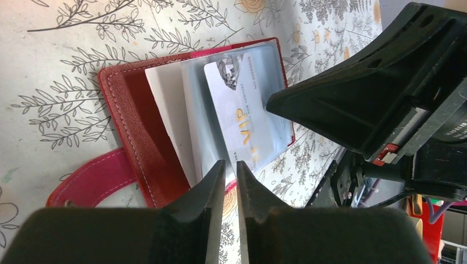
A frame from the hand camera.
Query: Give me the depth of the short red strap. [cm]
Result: 12.2 centimeters
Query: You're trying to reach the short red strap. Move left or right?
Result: left
